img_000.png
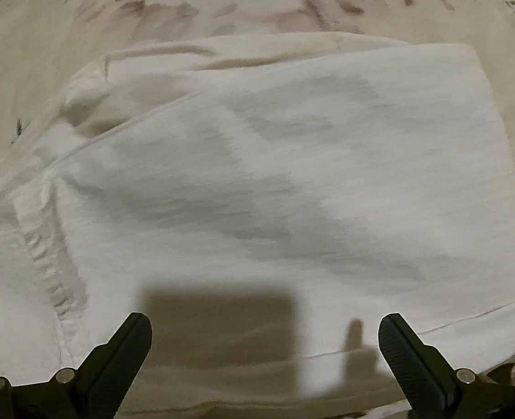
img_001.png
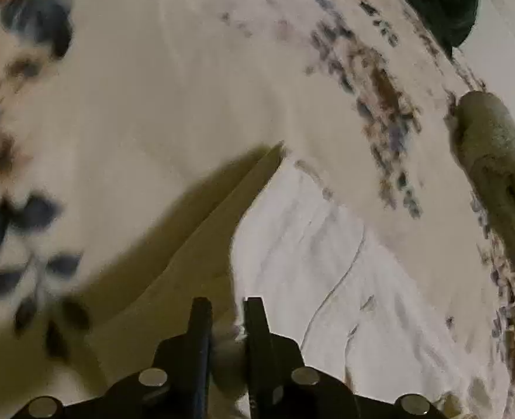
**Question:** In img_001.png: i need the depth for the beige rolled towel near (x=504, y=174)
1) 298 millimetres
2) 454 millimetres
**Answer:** 2)

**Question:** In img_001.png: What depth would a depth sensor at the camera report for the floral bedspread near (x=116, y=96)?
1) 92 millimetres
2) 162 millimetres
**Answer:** 2)

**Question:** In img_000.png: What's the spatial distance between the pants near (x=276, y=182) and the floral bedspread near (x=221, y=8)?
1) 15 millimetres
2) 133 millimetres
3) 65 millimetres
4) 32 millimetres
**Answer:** 2)

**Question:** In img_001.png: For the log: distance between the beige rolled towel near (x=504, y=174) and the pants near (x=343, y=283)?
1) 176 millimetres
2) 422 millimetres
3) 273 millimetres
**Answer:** 2)

